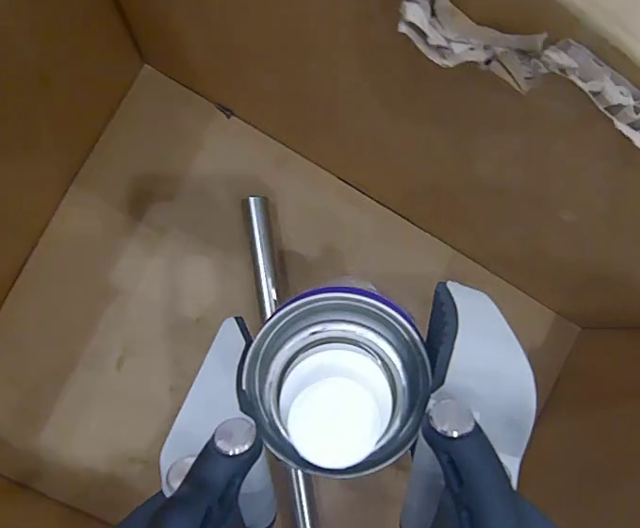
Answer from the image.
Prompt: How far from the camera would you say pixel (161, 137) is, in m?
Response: 0.266 m

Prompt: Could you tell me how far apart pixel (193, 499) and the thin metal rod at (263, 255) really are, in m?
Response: 0.182 m

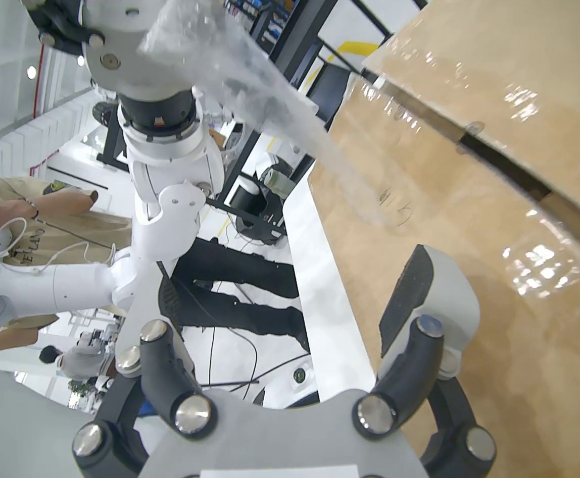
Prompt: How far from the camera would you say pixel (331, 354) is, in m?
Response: 0.395 m

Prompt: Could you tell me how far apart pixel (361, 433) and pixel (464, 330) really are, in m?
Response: 0.042 m

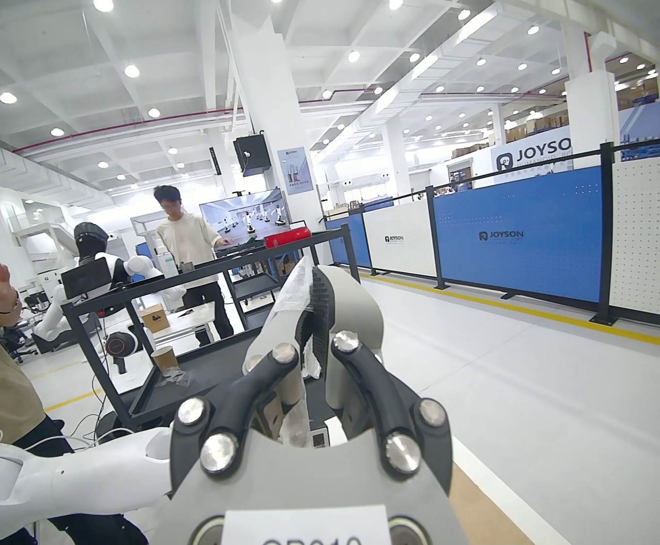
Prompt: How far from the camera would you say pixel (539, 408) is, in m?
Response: 1.151 m

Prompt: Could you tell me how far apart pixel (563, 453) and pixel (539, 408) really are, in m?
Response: 0.241 m

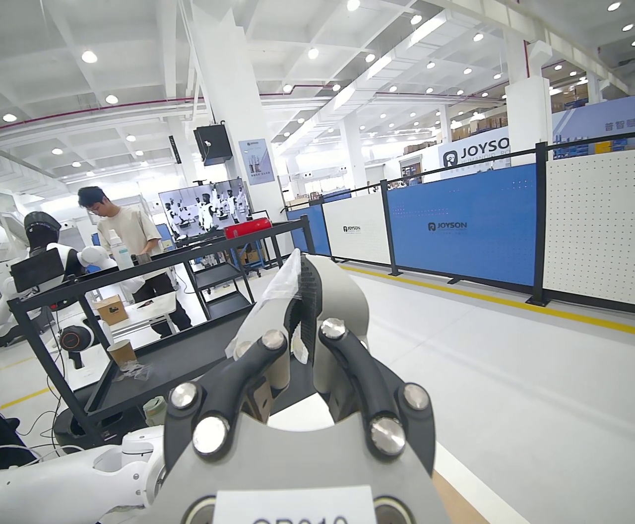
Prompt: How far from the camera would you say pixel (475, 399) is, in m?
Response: 1.174 m

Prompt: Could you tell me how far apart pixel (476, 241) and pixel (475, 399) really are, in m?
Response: 1.337 m

